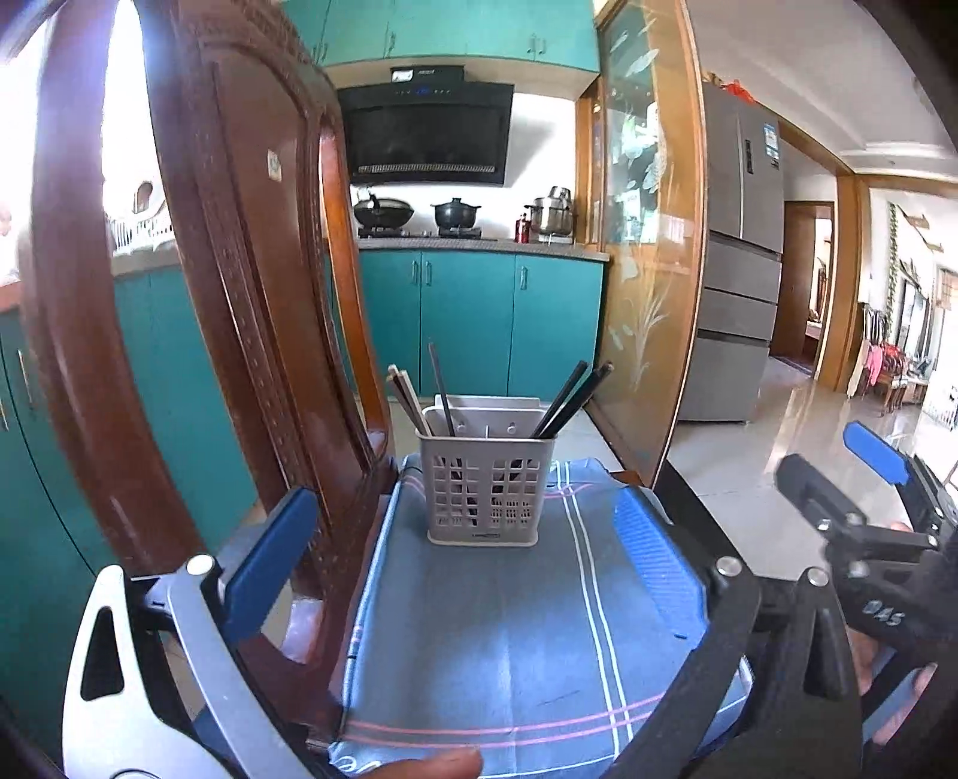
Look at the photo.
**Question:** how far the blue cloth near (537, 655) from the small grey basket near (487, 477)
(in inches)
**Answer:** 7.7 inches

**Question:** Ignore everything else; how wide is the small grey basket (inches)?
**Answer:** Probably around 5.2 inches.

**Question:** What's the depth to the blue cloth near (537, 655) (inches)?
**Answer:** I'd estimate 10.7 inches.

